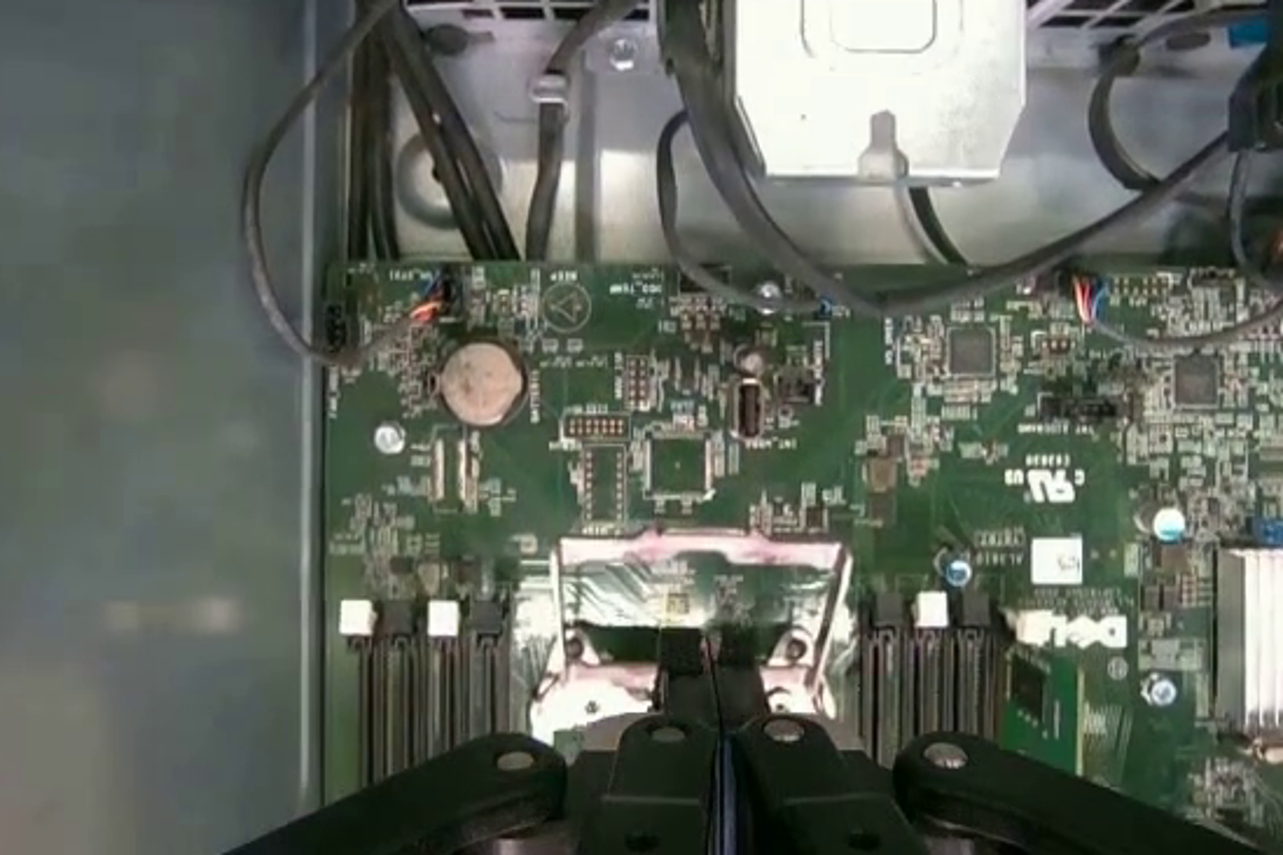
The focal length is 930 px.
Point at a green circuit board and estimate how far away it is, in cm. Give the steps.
Position in the image: (996, 454)
Edges: (327, 516), (1227, 573)
Size in the image = √((1227 - 327)² + (573 - 516)²) = 902 px
Physical size ≈ 22.9 cm
Depth = focal length × physical size / size in the image = 930 × 22.9 / 902 = 23.6 cm
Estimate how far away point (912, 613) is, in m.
0.222
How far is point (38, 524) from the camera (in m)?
0.124
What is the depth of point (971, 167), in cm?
15.2
